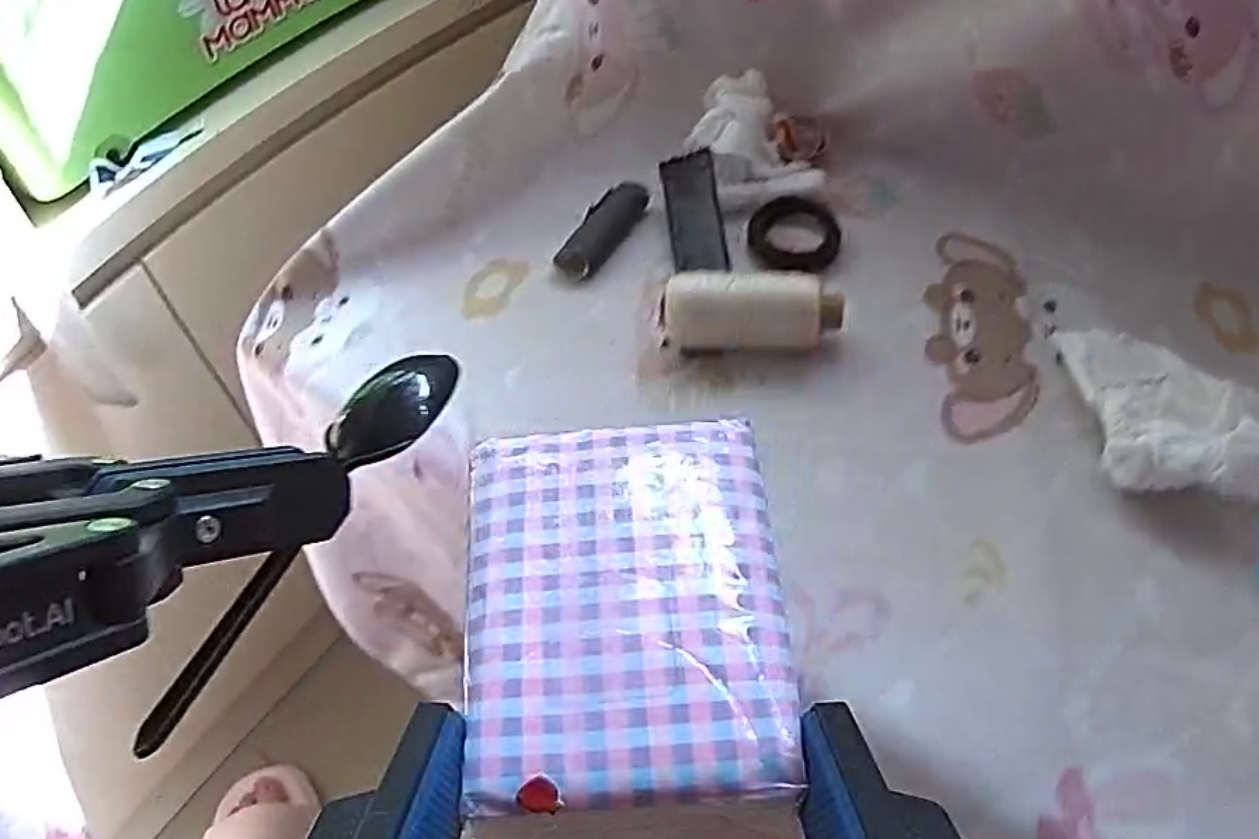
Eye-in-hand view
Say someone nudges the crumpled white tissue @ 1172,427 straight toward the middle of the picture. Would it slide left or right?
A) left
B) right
A) left
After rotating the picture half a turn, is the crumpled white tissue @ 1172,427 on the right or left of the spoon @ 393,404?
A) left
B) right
A) left
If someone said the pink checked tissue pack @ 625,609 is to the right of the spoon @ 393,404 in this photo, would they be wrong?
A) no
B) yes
A) no
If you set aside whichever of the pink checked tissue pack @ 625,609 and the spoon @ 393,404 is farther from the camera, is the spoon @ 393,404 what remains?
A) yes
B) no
B) no
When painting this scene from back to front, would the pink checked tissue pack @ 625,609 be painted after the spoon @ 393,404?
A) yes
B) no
A) yes
